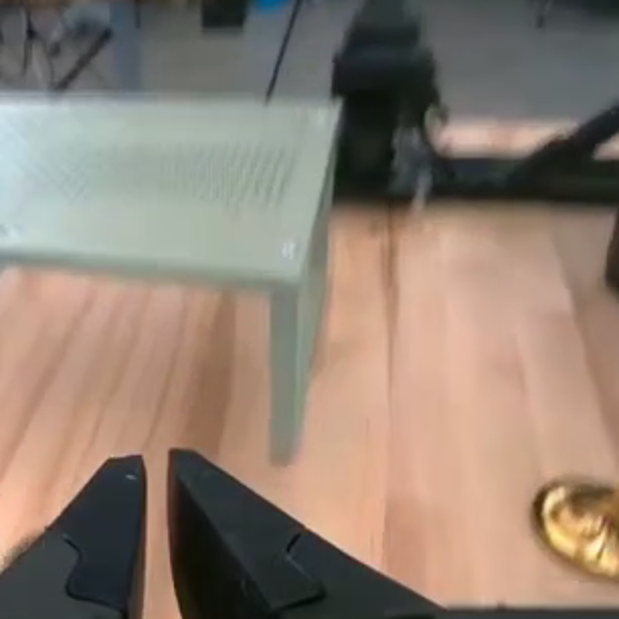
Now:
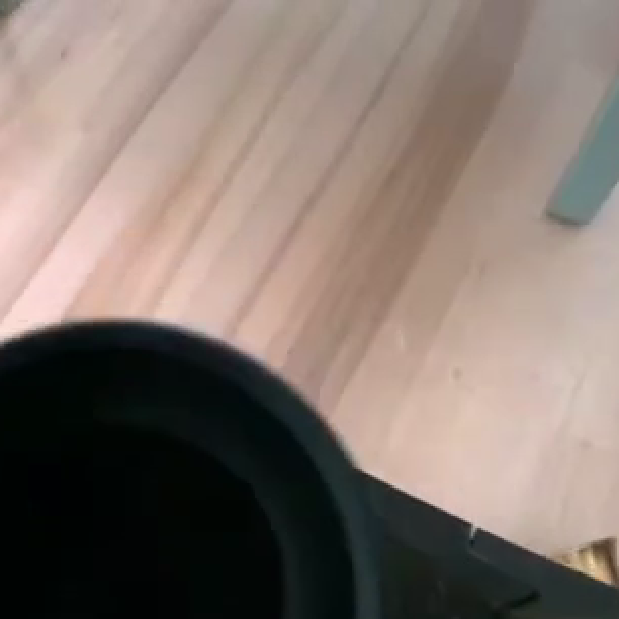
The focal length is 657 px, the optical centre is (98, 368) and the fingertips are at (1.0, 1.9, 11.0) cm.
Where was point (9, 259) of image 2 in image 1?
out of view
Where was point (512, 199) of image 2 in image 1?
[249, 457]
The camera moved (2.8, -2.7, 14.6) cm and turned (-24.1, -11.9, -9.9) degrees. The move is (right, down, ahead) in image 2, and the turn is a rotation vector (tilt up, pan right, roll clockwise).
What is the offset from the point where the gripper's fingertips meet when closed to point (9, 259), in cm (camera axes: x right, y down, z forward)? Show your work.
In image 1: out of view, so can't triangulate
Depth by eye ≈ 30.0 cm
Right of the camera = (x − centre x) × depth ÷ focal length = (9 − 98) × 30.0 ÷ 657 = -4.1 cm
Down from the camera = (y − centre y) × depth ÷ focal length = (259 − 368) × 30.0 ÷ 657 = -5.0 cm
Offset = (right, down, depth) − fingertips = (-4.1, -5.0, 30.0) − (1.0, 1.9, 11.0) = (-5.1, -6.9, 19.0) cm
If I closed now, would that point be between the fingertips? no
